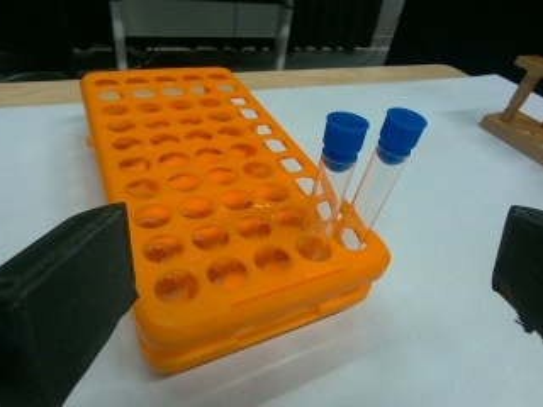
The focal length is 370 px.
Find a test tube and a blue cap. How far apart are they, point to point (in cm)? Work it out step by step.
Test tube: at (404, 124), depth ≈ 14.3 cm
Blue cap: at (347, 126), depth ≈ 14.3 cm
Difference across the image ≈ 2.3 cm
Depth difference = 14.3 − 14.3 = 0.0 cm
Straight-line distance = √(difference across the image² + depth difference²) = √(2.3² + 0.0²) = 2.3 cm
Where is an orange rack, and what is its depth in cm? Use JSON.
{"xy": [207, 170], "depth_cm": 21.8}
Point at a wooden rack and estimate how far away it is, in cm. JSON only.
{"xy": [525, 131], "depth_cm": 42.0}
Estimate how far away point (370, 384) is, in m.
0.185
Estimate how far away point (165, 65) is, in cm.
188.6
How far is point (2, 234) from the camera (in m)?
0.219
